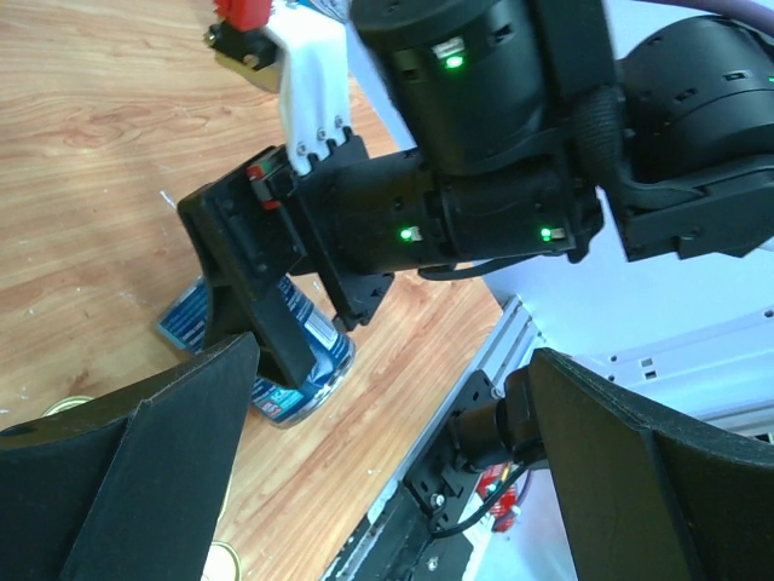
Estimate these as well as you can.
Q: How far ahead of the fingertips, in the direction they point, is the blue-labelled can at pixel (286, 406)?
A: 5.7 centimeters.
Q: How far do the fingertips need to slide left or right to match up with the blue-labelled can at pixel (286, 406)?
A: It comes to 7.0 centimeters to the left.
